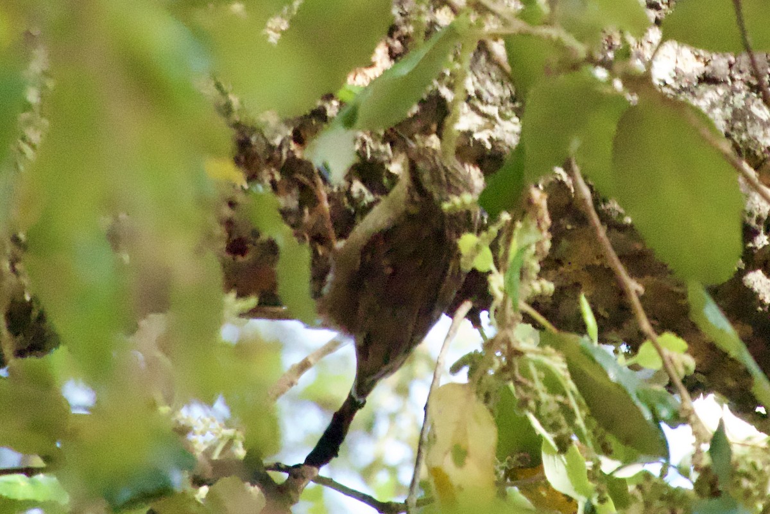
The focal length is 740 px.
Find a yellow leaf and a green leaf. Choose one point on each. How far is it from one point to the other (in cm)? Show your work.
Yellow leaf: at (461, 445), depth ≈ 28.2 cm
Green leaf: at (678, 189), depth ≈ 26.6 cm
Gap in the image plane ≈ 12.4 cm
Depth gap = 28.2 - 26.6 = 1.6 cm
Straight-line distance = sqrt(gap in the image plane^2 + depth gap^2) = sqrt(12.4^2 + 1.6^2) = 12.5 cm
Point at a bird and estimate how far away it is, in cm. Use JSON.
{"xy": [396, 275], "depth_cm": 35.0}
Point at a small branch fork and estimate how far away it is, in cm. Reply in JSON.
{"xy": [634, 300], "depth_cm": 31.6}
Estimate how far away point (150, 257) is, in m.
0.174
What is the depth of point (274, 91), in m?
0.194
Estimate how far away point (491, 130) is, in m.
0.416
